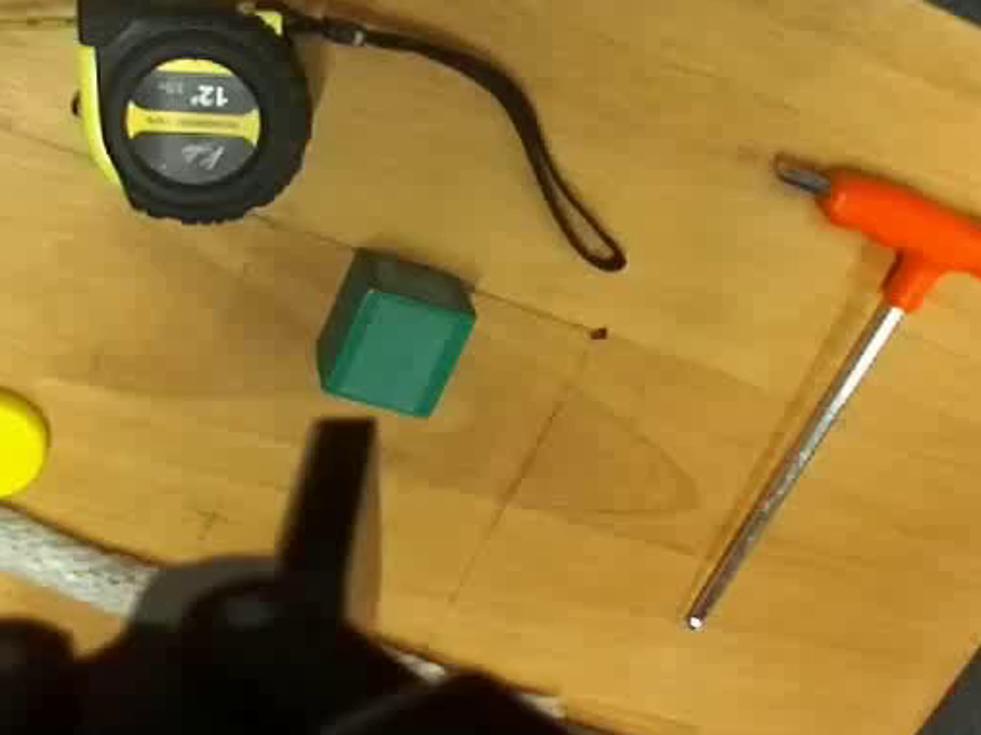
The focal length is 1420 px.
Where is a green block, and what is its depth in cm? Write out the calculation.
Pixel: (400, 323)
Edge pixels: (330, 310), (457, 361)
Size in the image = sqrt((457 - 330)^2 + (361 - 310)^2) = 137 px
Physical size: about 4.3 cm
Distance from the camera = focal length * physical size / size in the image = 1420 * 4.3 / 137 = 44.6 cm
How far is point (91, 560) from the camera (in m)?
0.48
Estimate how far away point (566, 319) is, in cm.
47.8
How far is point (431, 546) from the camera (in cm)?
51.1
